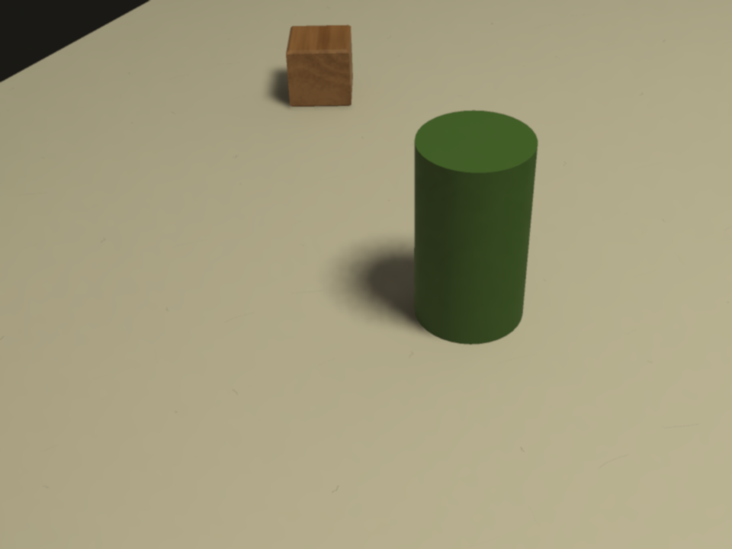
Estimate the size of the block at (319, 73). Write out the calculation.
True size ≈ 4.7 cm
Edge pixels: (318, 25), (320, 106)
Size in the image = √((320 − 318)² + (106 − 25)²) = 81 px
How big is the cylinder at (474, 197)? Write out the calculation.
True size ≈ 9.4 cm
Edge pixels: (472, 344), (476, 111)
Size in the image = √((476 − 472)² + (344 − 111)²) = 233 px
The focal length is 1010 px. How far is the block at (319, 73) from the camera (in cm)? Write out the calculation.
Distance from the camera = focal length × true size ÷ size in the image = 1010 × 4.7 ÷ 81 = 58.6 cm
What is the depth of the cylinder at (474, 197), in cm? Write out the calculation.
Distance from the camera = focal length × true size ÷ size in the image = 1010 × 9.4 ÷ 233 = 40.7 cm
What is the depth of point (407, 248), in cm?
46.7
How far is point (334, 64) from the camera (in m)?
0.559
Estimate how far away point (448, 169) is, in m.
0.366
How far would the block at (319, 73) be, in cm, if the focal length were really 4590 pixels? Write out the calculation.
Distance from the camera = focal length × true size ÷ size in the image = 4590 × 4.7 ÷ 81 = 266.3 cm
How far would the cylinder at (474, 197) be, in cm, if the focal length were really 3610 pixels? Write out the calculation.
Distance from the camera = focal length × true size ÷ size in the image = 3610 × 9.4 ÷ 233 = 145.6 cm
